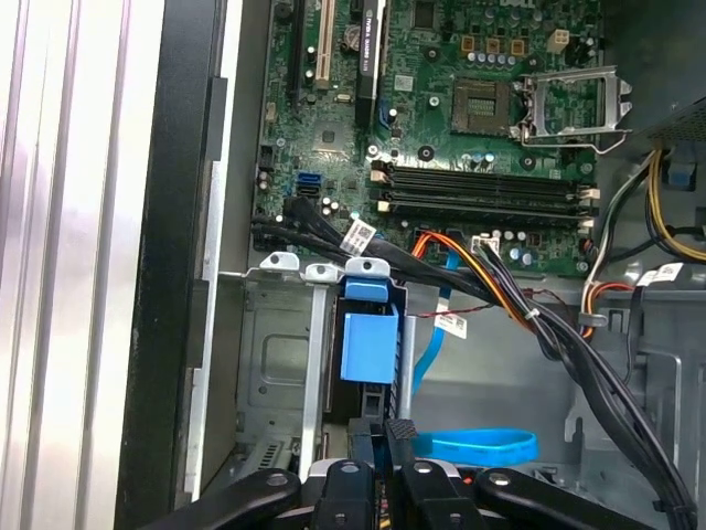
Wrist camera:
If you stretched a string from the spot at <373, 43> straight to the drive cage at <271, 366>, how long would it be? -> 22.4 centimetres
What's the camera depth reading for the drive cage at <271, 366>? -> 32.2 centimetres
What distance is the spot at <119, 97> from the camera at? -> 33.5 centimetres
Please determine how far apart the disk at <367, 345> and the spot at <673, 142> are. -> 27.2 centimetres
